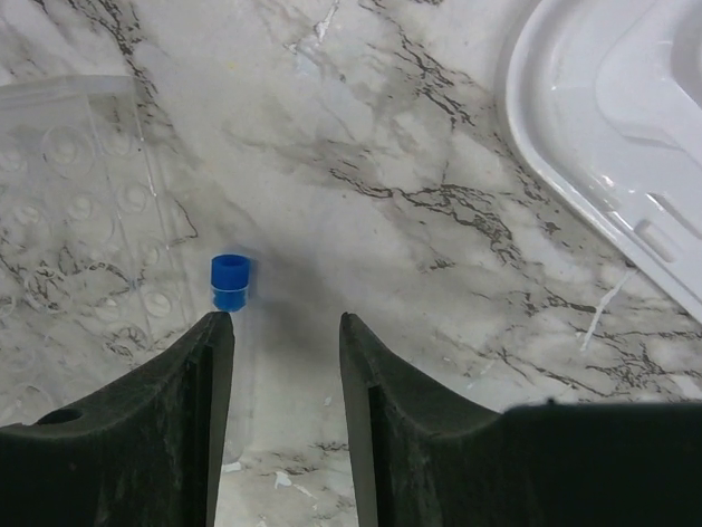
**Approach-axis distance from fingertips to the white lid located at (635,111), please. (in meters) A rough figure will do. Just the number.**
0.03

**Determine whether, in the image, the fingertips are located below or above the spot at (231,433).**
above

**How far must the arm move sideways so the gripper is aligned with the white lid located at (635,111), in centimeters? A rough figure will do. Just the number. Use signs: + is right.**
9

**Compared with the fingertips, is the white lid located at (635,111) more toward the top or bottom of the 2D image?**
top

